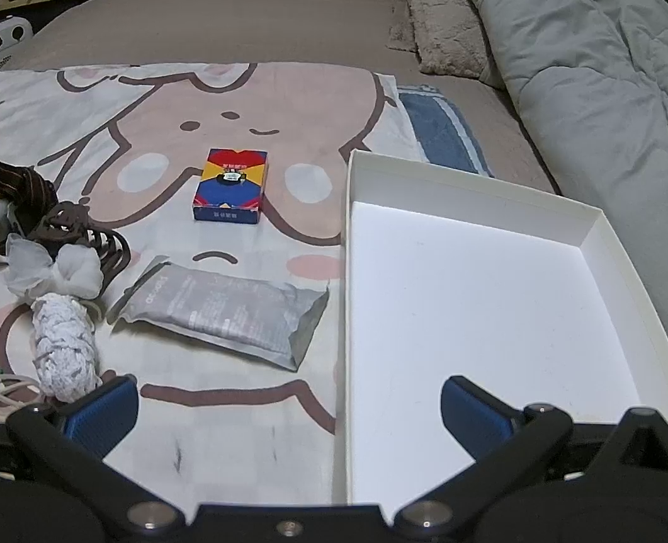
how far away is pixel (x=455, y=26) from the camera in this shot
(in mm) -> 708 mm
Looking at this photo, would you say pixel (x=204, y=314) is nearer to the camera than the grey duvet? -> yes
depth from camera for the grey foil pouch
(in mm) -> 319 mm
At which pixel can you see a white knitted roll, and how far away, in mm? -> (x=64, y=339), 258 mm
